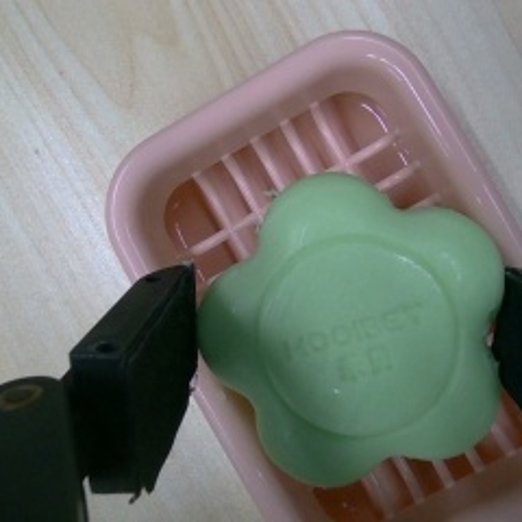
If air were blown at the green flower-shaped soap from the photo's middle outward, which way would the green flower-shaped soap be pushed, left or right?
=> right
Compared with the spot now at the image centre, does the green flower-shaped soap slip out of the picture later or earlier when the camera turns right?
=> later
